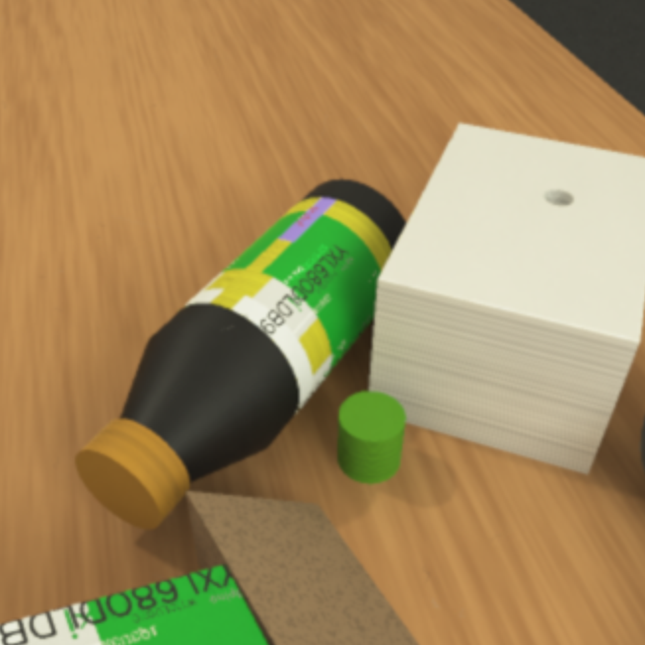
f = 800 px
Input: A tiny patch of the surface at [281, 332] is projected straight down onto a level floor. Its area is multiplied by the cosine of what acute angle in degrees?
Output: 39
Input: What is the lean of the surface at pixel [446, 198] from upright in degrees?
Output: 90
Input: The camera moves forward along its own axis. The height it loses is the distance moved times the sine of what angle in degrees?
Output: 42
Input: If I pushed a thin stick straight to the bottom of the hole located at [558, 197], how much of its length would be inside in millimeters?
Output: 5
